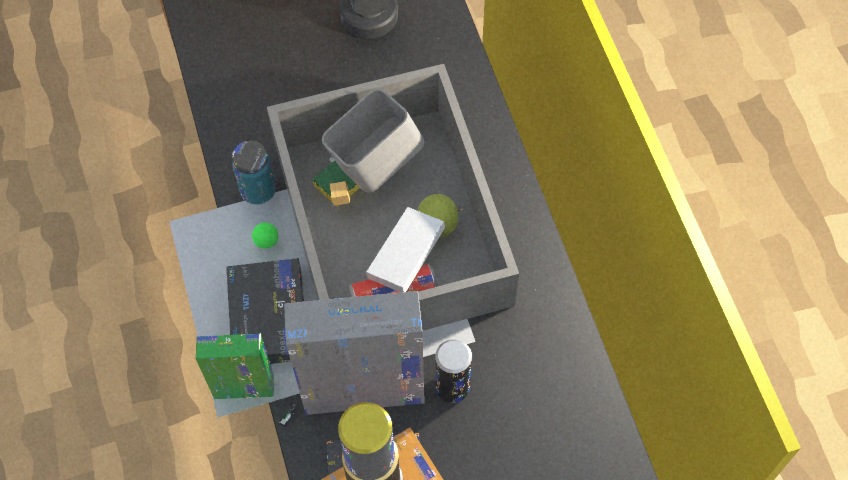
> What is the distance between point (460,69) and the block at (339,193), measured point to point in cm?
35 centimetres
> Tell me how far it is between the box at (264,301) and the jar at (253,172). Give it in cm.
21 centimetres
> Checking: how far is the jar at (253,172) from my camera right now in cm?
199 centimetres
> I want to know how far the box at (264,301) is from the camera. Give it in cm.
197 centimetres
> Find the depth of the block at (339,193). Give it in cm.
203 centimetres
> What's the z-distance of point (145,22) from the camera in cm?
315 centimetres
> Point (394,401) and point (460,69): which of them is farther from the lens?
point (460,69)
